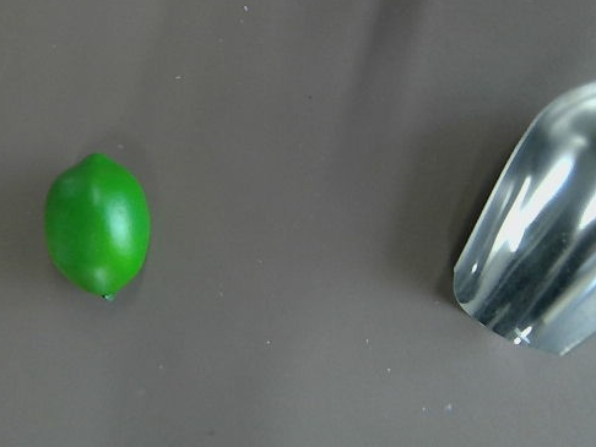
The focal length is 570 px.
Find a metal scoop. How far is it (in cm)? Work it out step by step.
Position in the image: (545, 270)
Edges: (545, 109), (545, 349)
Size in pixels = 349 - 109 = 240 px
True size ≈ 12.1 cm
Depth = focal length × true size / size in pixels = 570 × 12.1 / 240 = 28.7 cm
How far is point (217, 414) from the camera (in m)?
0.311
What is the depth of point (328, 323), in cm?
31.2
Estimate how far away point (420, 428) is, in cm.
30.4
